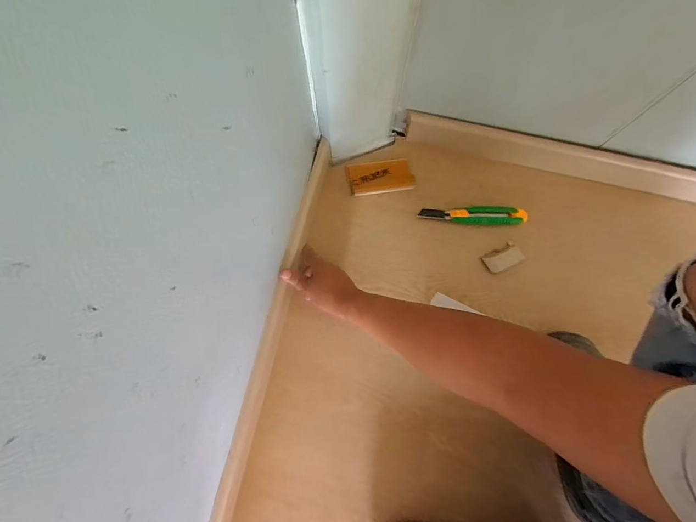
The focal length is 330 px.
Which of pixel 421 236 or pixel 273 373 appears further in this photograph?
pixel 421 236

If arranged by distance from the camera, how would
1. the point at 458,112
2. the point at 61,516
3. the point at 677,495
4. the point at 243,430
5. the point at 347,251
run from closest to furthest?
1. the point at 677,495
2. the point at 61,516
3. the point at 243,430
4. the point at 347,251
5. the point at 458,112

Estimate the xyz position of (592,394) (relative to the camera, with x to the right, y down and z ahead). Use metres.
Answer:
(0.183, 0.100, 0.246)

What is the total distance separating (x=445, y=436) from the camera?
547 millimetres

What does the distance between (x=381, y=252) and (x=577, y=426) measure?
419 millimetres

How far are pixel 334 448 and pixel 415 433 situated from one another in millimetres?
138

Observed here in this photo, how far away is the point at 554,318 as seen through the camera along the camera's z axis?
0.605 m

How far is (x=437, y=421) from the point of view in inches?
21.77

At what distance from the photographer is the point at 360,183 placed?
2.121 ft

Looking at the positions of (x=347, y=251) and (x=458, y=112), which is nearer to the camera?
(x=347, y=251)

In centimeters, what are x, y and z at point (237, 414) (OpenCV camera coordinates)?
(-16.2, 22.6, 48.3)

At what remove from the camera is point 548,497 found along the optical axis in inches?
20.59

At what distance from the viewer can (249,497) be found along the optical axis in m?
0.524

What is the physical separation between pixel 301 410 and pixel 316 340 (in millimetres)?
119

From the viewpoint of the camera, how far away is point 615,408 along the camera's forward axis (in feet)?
0.738

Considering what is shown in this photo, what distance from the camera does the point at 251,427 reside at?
525 millimetres

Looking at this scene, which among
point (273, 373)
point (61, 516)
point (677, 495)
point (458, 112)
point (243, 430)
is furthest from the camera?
point (458, 112)

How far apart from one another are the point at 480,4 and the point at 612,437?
0.754 meters

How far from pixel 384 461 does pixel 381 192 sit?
18.75 inches

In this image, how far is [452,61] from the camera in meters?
0.694

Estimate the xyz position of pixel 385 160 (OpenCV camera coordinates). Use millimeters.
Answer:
(74, -200, 655)

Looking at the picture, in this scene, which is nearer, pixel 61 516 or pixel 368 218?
pixel 61 516

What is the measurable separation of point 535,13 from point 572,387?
66.5 cm
